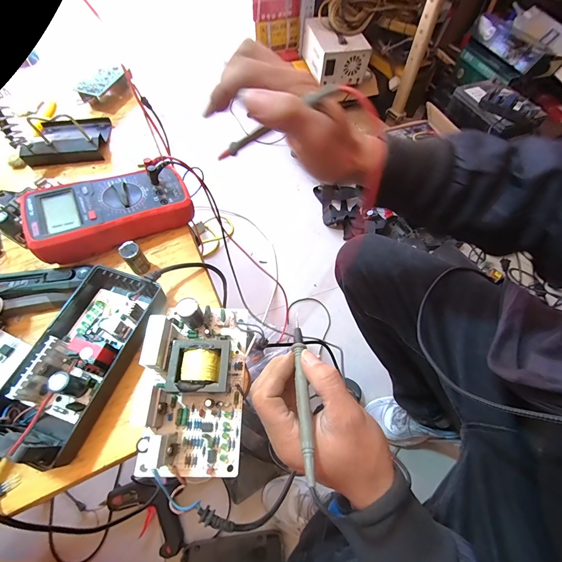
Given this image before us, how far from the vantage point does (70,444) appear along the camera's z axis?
0.258 meters

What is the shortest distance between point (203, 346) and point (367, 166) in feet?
0.736

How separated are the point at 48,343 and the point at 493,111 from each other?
1191mm

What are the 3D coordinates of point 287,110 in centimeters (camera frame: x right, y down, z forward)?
(0.5, -12.1, 20.5)

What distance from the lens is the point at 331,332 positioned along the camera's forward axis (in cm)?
89.9

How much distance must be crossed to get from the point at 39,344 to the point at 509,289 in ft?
1.930

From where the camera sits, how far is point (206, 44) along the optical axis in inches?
48.25

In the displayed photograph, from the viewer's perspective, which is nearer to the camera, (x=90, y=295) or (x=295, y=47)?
(x=90, y=295)

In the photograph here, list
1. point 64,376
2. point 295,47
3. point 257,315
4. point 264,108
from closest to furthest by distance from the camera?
point 264,108 → point 64,376 → point 257,315 → point 295,47

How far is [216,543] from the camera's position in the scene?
2.094ft

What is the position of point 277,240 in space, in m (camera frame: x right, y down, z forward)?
(-0.012, -0.150, 1.062)

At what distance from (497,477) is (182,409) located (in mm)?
355

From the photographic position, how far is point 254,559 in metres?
0.626

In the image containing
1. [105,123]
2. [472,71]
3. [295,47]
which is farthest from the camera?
[295,47]

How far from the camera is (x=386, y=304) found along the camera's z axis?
47.5 cm

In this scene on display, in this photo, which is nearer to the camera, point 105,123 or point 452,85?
point 105,123

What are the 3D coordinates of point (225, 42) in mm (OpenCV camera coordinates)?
(-229, -979, 1191)

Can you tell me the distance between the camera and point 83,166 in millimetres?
440

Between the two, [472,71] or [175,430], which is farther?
[472,71]

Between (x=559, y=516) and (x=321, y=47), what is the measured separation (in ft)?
4.391

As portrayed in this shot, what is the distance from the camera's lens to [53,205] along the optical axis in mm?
340

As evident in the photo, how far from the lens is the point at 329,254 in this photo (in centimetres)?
101.4

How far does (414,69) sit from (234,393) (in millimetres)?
1345
